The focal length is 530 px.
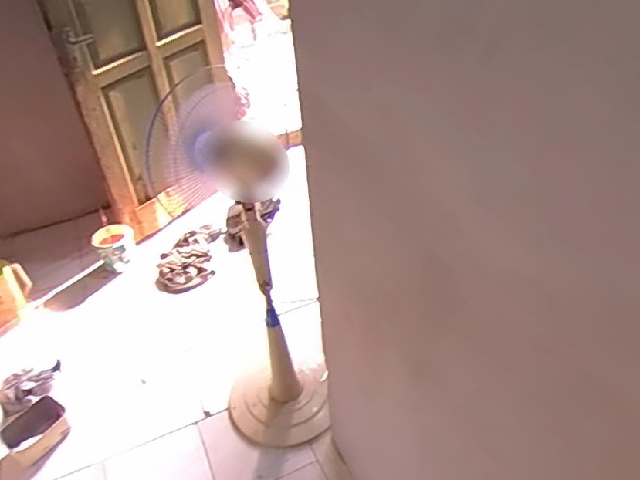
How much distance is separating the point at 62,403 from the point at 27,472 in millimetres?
237

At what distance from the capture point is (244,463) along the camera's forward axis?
1.657m

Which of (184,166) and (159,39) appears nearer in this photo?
(184,166)

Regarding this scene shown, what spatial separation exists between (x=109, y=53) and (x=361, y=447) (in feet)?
5.913

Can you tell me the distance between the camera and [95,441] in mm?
1767

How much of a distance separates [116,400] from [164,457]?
0.321 metres

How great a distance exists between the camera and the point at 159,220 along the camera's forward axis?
257.6 centimetres

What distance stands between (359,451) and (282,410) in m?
0.371

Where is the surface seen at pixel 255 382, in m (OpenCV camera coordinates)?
(-0.222, 0.495, 1.843)

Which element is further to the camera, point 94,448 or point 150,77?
point 150,77

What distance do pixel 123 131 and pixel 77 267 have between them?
2.325 ft

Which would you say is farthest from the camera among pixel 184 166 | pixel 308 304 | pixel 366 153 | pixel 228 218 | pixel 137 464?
pixel 228 218

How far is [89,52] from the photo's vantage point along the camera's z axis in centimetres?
214.8

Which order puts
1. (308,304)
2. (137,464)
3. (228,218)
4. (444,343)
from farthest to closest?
(228,218), (308,304), (137,464), (444,343)

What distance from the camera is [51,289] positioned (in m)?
2.436

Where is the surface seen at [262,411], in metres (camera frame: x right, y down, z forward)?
(-0.189, 0.567, 1.753)

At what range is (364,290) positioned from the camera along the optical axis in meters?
1.105

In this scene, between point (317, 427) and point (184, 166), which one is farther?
point (317, 427)

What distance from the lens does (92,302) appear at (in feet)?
7.966

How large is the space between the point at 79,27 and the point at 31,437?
4.779 ft

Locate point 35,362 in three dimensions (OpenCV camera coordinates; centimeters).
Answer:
(-109.4, 47.1, 204.4)

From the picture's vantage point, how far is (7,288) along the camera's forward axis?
2.265 m

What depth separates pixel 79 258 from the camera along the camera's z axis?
100.11 inches
